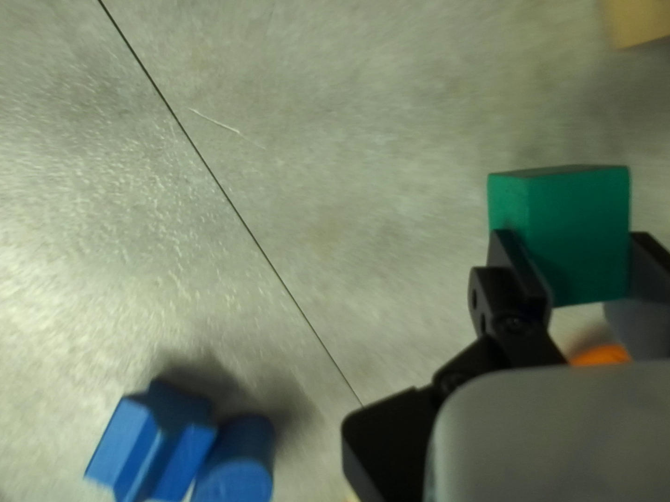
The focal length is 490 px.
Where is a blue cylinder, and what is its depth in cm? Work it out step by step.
Position in the image: (241, 460)
Edge pixels: (207, 457), (273, 460)
Size in pixels = √((273 - 207)² + (460 - 457)²) = 66 px
Actual size ≈ 2.8 cm
Distance = focal length × actual size / size in pixels = 490 × 2.8 / 66 = 20.8 cm
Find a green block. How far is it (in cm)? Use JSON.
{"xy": [580, 228], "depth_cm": 14.0}
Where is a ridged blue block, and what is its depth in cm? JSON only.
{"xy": [149, 445], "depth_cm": 19.7}
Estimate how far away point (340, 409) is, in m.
0.246
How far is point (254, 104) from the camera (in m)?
0.208
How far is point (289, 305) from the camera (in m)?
0.230
